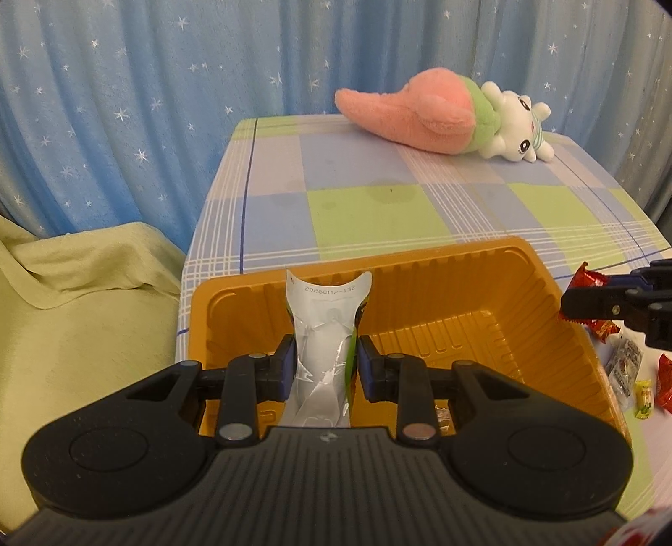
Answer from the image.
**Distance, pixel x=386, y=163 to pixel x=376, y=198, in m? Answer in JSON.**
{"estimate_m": 0.090}

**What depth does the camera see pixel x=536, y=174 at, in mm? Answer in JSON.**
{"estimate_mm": 436}

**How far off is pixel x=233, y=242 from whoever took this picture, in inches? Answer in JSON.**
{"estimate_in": 12.6}

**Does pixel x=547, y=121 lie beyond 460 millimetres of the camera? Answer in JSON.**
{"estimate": true}

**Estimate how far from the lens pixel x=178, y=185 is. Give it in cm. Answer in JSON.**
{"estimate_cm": 69.5}

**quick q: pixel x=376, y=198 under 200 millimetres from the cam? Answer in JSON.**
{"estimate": false}

